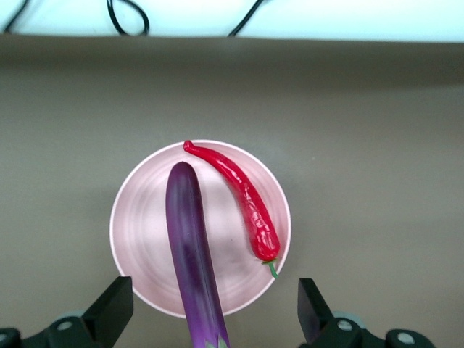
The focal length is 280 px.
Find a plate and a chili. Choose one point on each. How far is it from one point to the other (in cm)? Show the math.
Plate: at (141, 218), depth ~ 31.9 cm
Chili: at (243, 199), depth ~ 32.6 cm
Offset across the image ~ 11.7 cm
Depth offset = 32.6 - 31.9 = 0.7 cm
Distance = sqrt(offset across the image**2 + depth offset**2) = sqrt(11.7**2 + 0.7**2) = 11.7 cm
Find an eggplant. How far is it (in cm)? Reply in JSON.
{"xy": [190, 240], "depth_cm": 27.8}
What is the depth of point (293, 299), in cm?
34.8
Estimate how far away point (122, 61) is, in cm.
32.9
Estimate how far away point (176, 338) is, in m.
0.334
